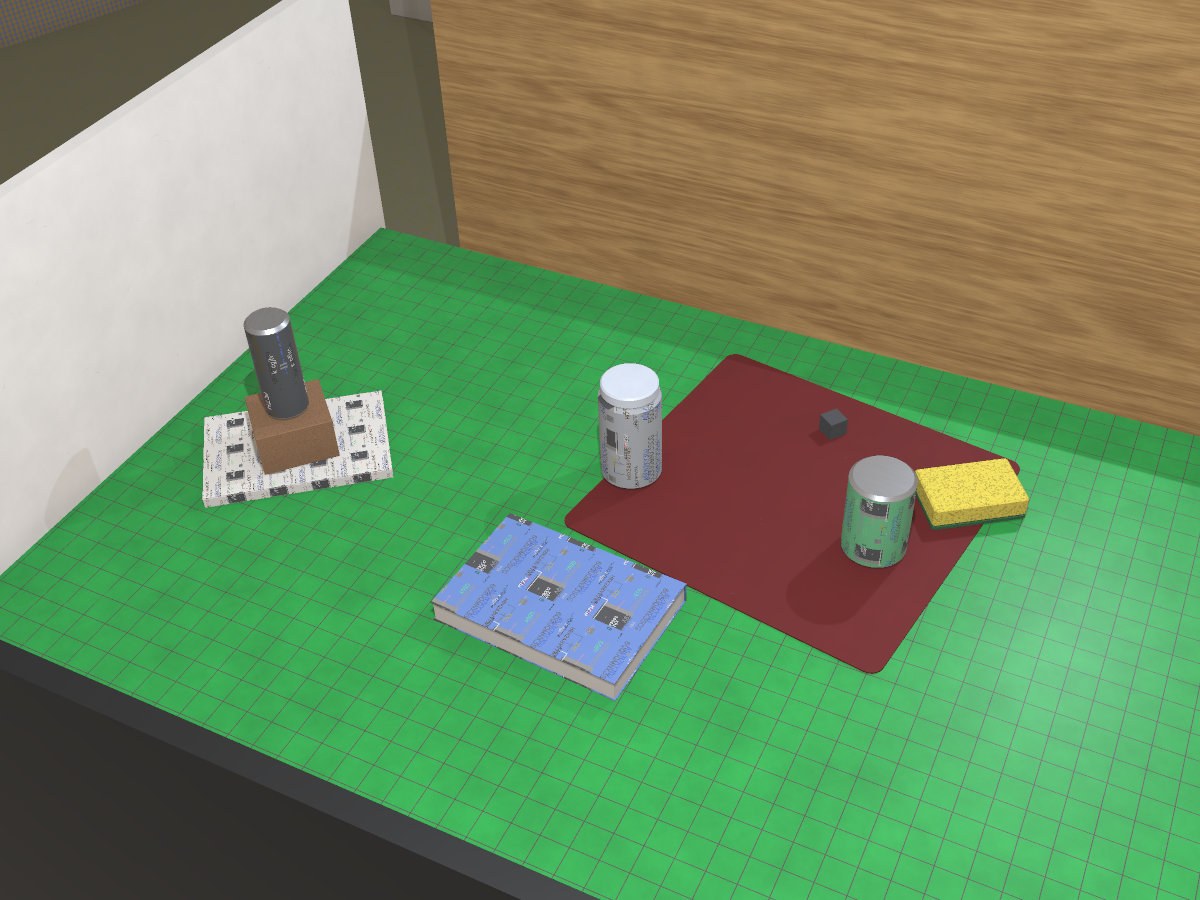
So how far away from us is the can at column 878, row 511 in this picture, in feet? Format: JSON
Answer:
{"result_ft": 4.8}
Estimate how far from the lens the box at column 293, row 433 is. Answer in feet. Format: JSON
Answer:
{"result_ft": 5.3}
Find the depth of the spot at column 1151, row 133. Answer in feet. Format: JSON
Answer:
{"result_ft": 5.6}
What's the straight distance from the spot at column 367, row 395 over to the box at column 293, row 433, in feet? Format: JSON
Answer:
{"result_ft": 0.5}
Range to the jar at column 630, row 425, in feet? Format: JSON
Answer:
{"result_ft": 5.1}
